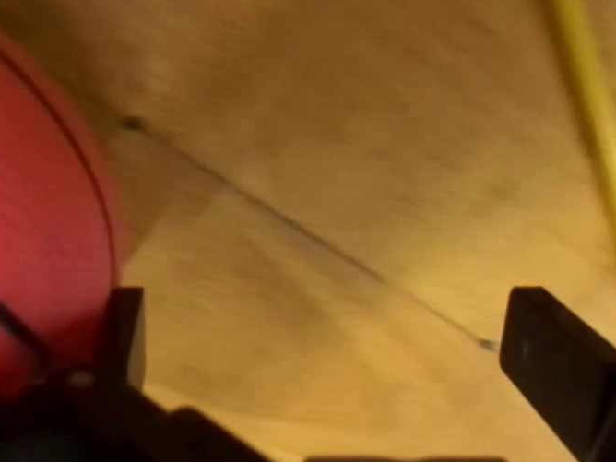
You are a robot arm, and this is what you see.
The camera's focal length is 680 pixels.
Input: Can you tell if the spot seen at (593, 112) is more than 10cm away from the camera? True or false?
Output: True
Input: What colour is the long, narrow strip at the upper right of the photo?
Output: The long, narrow strip is yellow.
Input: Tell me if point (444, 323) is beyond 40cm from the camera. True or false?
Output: False
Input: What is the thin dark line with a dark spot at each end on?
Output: The thin dark line is on a tan-brown surface.
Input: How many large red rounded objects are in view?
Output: There is one large red rounded object.
